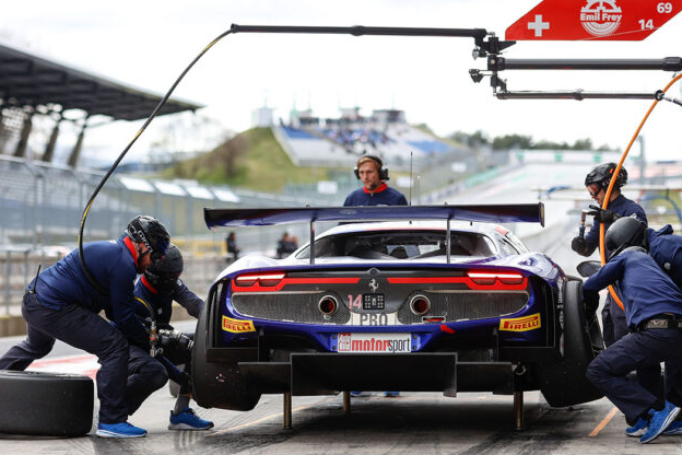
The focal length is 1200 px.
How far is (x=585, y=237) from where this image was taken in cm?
891

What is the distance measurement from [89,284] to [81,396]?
2.13 feet

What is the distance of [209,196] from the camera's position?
31.5 m

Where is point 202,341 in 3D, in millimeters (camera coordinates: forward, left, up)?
(6802, 788, -651)

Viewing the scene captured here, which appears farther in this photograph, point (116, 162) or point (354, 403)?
point (354, 403)

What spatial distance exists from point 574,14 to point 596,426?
4.32 metres

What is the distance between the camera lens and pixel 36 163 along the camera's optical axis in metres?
22.4

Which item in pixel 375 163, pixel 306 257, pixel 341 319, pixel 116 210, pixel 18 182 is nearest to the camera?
pixel 341 319

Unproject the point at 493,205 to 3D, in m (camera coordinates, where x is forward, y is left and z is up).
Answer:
(6.45, -0.82, 0.12)

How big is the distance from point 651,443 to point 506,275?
1.26 m

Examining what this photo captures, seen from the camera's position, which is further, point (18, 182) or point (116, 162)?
point (18, 182)

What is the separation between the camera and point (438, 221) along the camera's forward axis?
27.4 ft

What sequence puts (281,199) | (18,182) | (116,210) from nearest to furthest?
(18,182), (116,210), (281,199)

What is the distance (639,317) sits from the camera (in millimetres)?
6750

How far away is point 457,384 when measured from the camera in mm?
6343

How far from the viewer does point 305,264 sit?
673cm

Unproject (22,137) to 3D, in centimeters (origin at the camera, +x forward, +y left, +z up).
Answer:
(3761, 1005, 285)

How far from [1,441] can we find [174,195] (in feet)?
73.7

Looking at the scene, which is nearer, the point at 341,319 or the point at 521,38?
the point at 341,319

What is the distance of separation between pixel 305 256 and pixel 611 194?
242 cm

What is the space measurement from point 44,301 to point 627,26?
5.92 meters

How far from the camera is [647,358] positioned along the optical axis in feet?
22.1

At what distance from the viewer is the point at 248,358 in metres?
6.60
